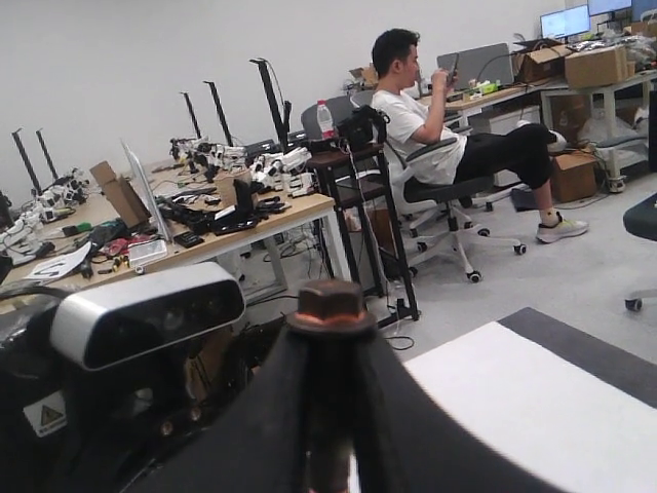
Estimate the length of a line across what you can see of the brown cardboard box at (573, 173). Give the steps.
True size ≈ 29.2 cm
Edges: (573, 153), (575, 199)
Apparent size = √((575 - 573)² + (199 - 153)²) = 46 px
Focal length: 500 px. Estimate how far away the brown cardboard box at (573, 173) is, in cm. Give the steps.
Depth = focal length · true size / apparent size = 500 · 29.2 / 46 = 317.4 cm
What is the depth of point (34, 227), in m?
2.308
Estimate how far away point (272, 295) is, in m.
3.030
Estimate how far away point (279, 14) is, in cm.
436.0
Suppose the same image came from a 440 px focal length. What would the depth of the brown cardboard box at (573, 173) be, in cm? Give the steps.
Depth = focal length · true size / apparent size = 440 · 29.2 / 46 = 279.3 cm
